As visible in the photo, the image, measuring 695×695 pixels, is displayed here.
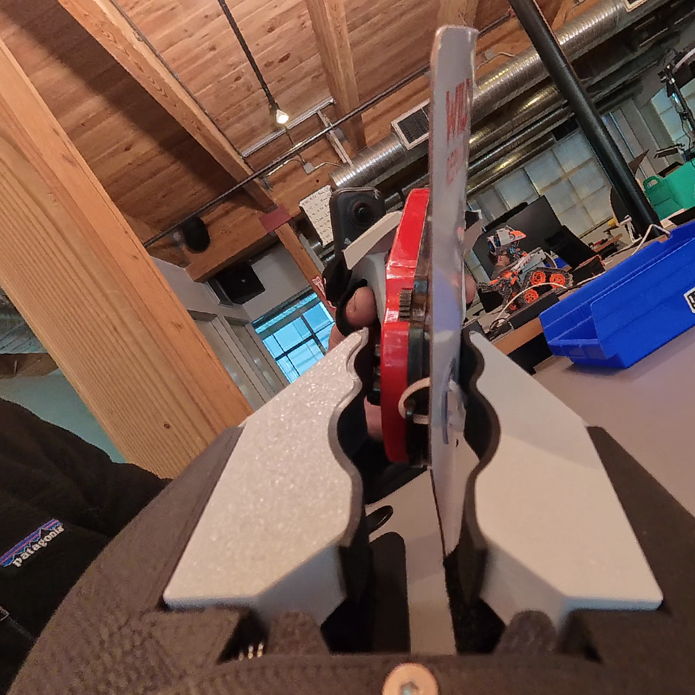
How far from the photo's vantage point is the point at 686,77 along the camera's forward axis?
193.5 centimetres

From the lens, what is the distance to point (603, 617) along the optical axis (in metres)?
0.054

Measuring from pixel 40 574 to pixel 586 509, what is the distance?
14.61 inches

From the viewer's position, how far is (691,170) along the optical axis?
8.621ft

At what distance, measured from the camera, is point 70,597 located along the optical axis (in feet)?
0.220

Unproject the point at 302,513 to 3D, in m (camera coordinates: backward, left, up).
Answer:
(-0.075, 0.006, -0.027)

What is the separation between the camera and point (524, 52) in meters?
4.805

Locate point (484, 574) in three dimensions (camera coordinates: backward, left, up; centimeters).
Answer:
(-6.7, -2.2, -3.6)

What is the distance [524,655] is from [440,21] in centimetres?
557.9

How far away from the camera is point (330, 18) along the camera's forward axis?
10.938 ft

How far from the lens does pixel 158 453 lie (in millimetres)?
831

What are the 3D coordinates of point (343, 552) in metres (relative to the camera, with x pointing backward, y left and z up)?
(-0.068, 0.000, -0.032)

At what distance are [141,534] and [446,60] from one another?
9.8cm

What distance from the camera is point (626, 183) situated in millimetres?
1054

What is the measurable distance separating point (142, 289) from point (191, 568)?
0.878m

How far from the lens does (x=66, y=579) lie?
0.335 metres
